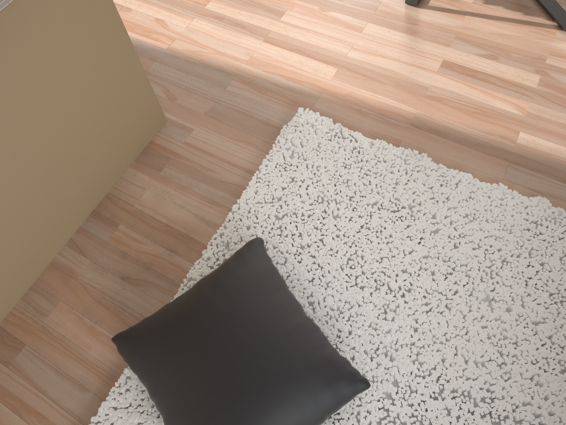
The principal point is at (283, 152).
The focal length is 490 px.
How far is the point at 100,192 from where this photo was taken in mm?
1961

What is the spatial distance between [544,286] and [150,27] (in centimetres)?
212

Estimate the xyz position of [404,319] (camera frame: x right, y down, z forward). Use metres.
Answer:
(0.40, 0.55, 1.61)

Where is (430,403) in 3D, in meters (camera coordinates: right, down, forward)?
(0.44, 0.76, 1.47)

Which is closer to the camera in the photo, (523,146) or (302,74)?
(523,146)

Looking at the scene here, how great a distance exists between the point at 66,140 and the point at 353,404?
1276 millimetres

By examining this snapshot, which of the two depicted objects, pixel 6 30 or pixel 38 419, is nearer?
pixel 6 30

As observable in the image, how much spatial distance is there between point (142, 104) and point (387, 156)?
1017mm

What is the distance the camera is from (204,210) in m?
1.92

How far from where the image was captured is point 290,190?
190 cm

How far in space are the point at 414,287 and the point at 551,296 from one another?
1.45 ft

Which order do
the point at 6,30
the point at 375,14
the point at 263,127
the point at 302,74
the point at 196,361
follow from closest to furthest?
1. the point at 6,30
2. the point at 196,361
3. the point at 263,127
4. the point at 302,74
5. the point at 375,14

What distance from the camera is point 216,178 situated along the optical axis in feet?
6.56

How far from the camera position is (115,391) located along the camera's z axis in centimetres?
155

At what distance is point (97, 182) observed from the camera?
192cm

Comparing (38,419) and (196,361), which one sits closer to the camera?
(196,361)

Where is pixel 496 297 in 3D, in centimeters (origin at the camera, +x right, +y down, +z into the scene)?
(71, 49, 162)

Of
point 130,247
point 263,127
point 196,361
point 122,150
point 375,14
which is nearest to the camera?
point 196,361

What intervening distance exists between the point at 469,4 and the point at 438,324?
5.31 ft

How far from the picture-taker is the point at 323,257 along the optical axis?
5.72 feet

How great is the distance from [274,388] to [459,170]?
1.10 meters

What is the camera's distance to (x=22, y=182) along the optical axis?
158 centimetres

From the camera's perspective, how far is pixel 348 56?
7.62 feet
